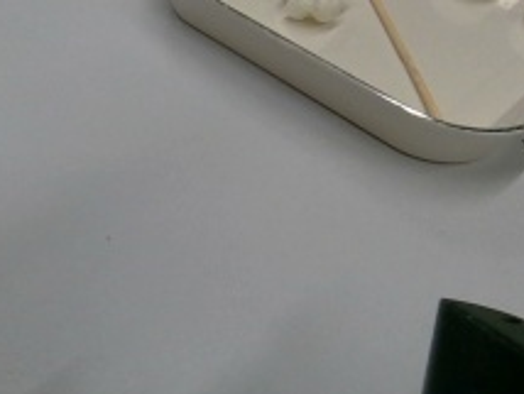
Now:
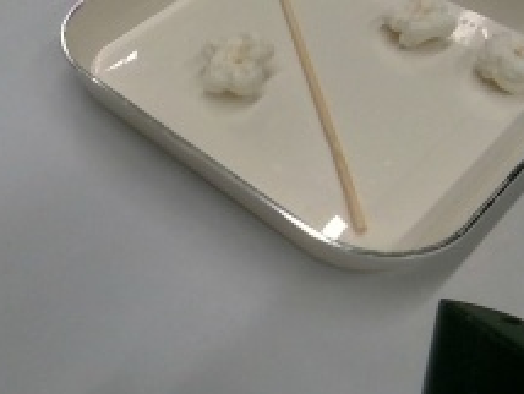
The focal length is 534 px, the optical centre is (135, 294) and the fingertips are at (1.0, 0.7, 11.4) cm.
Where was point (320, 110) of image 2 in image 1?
[393, 36]
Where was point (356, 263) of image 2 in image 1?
[440, 144]
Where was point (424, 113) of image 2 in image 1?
[486, 46]
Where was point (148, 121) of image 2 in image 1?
[245, 22]
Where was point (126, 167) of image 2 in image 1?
[216, 74]
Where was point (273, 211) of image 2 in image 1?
[368, 95]
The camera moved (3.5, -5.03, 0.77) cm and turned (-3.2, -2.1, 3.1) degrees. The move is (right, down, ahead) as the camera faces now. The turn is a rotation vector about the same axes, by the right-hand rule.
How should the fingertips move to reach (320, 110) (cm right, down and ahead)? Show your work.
Match in image 1: (393, 36)
Lens distortion: small
Corrected for the turn = (393, 36) rotated by (3.2, 2.1, -3.1) degrees = (410, -22)
Parallax in y = -22 − 110 = -132 px
Pixels from centre = -22 − 294 = -316 px
Depth = (focal length × move down − pixels from centre × move ahead) ÷ parallax = (534 × (-5.03) − (-316) × 0.77) ÷ (-132) = (-2686.02 − (-243.32)) ÷ (-132) = -2442.7 ÷ (-132) = 18.5 cm
Right of the camera = (x − centre x) × depth ÷ focal length = (320 − 135) × 18.5 ÷ 534 = 6.4 cm
Down from the camera = (y − centre y) × depth ÷ focal length = (110 − 294) × 18.5 ÷ 534 = -6.4 cm
Offset = (right, down, depth) − fingertips = (6.4, -6.4, 18.5) − (1.0, 0.7, 11.4) = (5.4, -7.1, 7.1) cm
Between the fingers? no
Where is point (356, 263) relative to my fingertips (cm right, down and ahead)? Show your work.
Match in image 1: (440, 144)
Lens distortion: small
Corrected for the turn = (440, 144) rotated by (3.2, 2.1, -3.1) degrees = (463, 90)
Parallax in y = 90 − 263 = -173 px
Pixels from centre = 90 − 294 = -204 px
Depth = (focal length × move down − pixels from centre × move ahead) ÷ parallax = (534 × (-5.03) − (-204) × 0.77) ÷ (-173) = (-2686.02 − (-157.08)) ÷ (-173) = -2528.94 ÷ (-173) = 14.6 cm
Right of the camera = (x − centre x) × depth ÷ focal length = (356 − 135) × 14.6 ÷ 534 = 6.0 cm
Down from the camera = (y − centre y) × depth ÷ focal length = (263 − 294) × 14.6 ÷ 534 = -0.8 cm
Offset = (right, down, depth) − fingertips = (6.0, -0.8, 14.6) − (1.0, 0.7, 11.4) = (5.0, -1.5, 3.2) cm
Between the fingers? no
